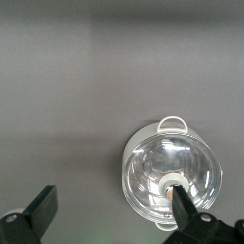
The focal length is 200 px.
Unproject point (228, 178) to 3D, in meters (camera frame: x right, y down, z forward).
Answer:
(0.331, 0.175, 0.603)

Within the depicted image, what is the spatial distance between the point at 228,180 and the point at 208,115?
8.67 inches

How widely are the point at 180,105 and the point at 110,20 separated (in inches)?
12.05

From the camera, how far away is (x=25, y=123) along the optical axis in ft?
1.969

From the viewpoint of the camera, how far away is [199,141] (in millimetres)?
454

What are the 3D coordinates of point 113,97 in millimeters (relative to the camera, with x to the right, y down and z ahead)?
(-26, -70, 572)

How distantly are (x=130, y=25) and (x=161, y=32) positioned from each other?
0.088 meters

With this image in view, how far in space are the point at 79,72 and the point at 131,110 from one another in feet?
0.606

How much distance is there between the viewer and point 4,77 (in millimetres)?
576

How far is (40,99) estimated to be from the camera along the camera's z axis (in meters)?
0.584

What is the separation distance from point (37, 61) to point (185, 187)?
512 millimetres

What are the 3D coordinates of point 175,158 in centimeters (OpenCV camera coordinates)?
(15.4, 10.7, 56.9)

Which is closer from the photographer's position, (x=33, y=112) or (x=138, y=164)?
(x=138, y=164)

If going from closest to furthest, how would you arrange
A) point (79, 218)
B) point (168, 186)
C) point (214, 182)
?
1. point (168, 186)
2. point (214, 182)
3. point (79, 218)

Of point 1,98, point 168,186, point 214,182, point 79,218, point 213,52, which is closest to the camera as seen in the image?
point 168,186

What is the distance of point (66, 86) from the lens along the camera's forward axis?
57.2 centimetres

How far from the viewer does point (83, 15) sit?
533 millimetres

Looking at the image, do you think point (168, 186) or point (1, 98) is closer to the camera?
point (168, 186)

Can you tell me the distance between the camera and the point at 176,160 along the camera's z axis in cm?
56.9

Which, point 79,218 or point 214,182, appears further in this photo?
point 79,218

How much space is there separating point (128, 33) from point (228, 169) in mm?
502

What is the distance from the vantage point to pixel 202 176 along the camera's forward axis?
52.5 cm

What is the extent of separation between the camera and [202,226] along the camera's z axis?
3.87 inches
